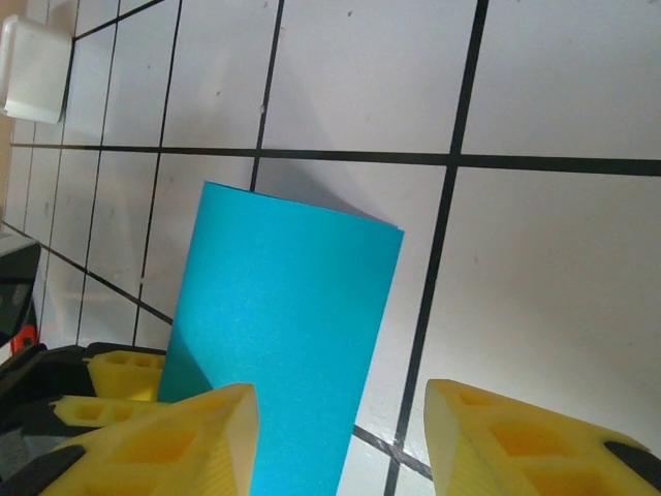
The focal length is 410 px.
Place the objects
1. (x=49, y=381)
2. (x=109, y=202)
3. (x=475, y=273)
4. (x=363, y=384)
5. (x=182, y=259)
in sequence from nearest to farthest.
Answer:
(x=475, y=273) < (x=363, y=384) < (x=49, y=381) < (x=182, y=259) < (x=109, y=202)

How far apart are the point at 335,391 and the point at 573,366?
0.08 m

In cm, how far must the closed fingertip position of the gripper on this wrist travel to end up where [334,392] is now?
6.1

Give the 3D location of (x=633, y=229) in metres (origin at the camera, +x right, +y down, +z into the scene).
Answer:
(0.075, -0.006, 0.099)

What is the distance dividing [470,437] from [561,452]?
0.56 inches

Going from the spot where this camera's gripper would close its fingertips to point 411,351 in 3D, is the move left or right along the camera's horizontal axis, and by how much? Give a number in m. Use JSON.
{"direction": "right", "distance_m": 0.025}

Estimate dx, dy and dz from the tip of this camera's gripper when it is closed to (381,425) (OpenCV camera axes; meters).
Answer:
(0.016, 0.026, 0.050)

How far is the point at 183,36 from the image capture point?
0.25m

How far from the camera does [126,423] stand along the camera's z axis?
7.2cm

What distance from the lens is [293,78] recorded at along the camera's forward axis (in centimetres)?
18.1

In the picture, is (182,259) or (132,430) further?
(182,259)

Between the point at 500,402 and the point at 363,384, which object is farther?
the point at 363,384

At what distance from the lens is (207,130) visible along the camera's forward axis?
225mm

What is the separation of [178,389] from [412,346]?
3.77 inches

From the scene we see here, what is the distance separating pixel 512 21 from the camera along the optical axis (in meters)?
0.12

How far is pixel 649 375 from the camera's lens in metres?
0.10

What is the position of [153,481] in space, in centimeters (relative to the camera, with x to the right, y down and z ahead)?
(-2.5, 3.2, 5.7)

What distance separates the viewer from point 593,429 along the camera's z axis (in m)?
0.07

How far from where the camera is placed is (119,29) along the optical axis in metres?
0.31

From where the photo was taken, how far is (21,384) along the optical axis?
0.553 ft

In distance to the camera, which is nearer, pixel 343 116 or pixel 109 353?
pixel 343 116

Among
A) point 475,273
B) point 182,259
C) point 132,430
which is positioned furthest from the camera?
point 182,259

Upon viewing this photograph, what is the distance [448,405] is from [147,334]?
23.1 cm

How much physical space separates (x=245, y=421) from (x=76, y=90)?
1.313ft

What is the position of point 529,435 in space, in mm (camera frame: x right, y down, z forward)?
(35, 32, 70)

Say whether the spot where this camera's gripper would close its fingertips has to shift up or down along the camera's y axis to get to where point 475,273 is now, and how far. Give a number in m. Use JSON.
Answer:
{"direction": "up", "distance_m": 0.028}

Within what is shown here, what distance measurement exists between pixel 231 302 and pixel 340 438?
6.6cm
